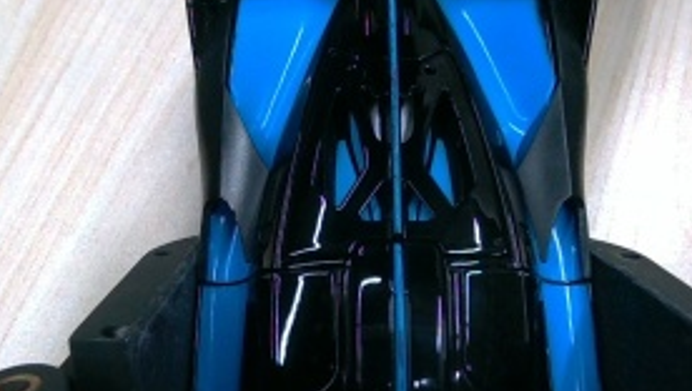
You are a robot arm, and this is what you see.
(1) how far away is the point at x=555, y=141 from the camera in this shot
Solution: Around 8.1 centimetres
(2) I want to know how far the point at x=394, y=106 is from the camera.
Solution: Around 8.2 centimetres
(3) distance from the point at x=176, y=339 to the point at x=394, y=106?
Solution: Around 4.6 centimetres
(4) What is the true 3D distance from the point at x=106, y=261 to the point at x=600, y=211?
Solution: Around 10.3 centimetres
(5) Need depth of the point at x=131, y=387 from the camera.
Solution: Around 6.1 centimetres
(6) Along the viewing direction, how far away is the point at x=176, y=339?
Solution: Around 7.3 centimetres
